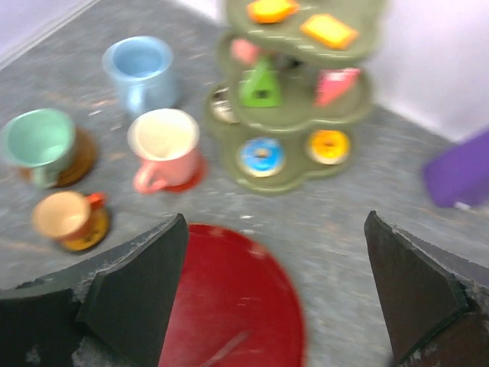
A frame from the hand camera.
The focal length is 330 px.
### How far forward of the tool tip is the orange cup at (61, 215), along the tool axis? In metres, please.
0.149 m.

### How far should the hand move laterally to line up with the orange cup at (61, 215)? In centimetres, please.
Left 27.4 cm.

